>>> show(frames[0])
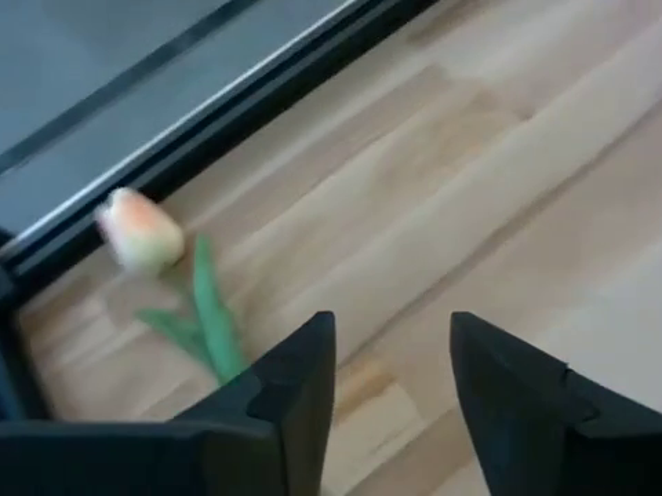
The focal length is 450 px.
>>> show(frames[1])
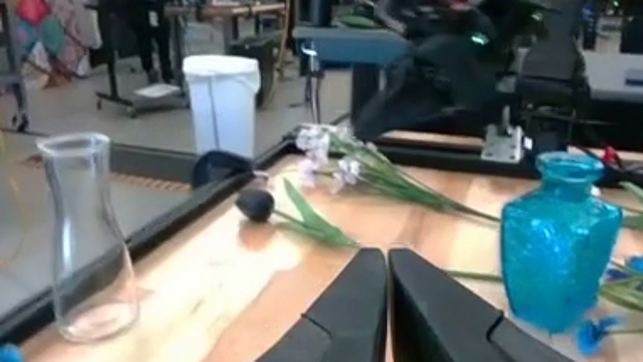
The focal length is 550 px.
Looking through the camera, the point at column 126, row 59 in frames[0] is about 149 cm away.
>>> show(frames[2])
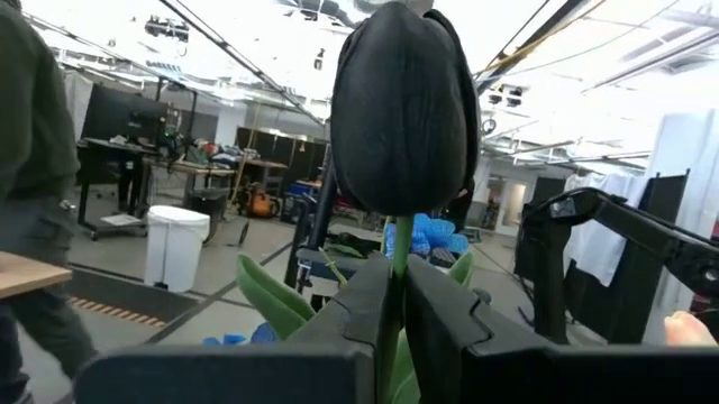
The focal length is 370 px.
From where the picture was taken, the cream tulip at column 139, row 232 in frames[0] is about 23 cm away.
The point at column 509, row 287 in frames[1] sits 41 cm from the camera.
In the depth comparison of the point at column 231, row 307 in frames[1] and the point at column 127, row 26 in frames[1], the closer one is the point at column 231, row 307 in frames[1].
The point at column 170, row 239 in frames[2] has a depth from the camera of 276 cm.
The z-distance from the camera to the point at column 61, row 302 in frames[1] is 40 cm.
